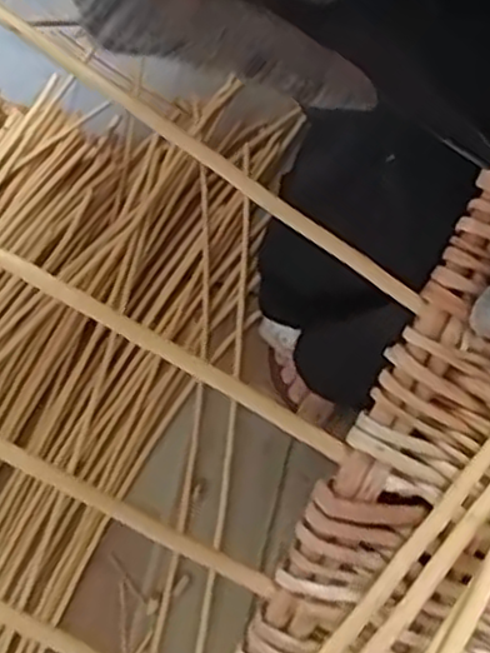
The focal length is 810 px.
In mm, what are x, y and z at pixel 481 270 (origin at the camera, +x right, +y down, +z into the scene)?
(80, -19, 270)

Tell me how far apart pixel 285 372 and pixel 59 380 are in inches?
8.21

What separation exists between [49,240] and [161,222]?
4.09 inches

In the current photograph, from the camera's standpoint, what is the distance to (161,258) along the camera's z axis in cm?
78.5

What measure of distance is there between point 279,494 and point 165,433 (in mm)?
118

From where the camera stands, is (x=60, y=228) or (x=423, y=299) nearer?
(x=423, y=299)

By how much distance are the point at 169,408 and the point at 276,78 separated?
56.3cm

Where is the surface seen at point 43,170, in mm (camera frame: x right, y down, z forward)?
(-185, -144, 742)

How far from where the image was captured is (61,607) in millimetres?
782

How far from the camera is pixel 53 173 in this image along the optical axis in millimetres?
745

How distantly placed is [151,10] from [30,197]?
0.537 m

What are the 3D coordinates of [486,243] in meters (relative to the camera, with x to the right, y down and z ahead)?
(0.083, -0.028, 0.271)

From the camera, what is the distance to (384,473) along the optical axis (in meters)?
0.285

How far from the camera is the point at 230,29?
9.53 inches

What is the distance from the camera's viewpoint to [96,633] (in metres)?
0.781

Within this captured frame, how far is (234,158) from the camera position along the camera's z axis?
781 millimetres

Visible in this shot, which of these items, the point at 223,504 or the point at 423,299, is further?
the point at 223,504

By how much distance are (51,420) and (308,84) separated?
585mm

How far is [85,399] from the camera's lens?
0.788 m

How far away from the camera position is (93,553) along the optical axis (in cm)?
78.4
